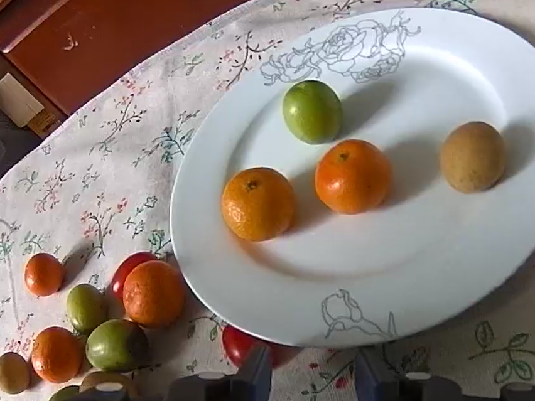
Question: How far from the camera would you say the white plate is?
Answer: About 189 millimetres.

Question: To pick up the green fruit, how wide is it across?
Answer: About 31 millimetres.

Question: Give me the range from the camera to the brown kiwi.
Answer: About 173 millimetres.

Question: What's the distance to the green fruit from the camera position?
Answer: About 220 millimetres.

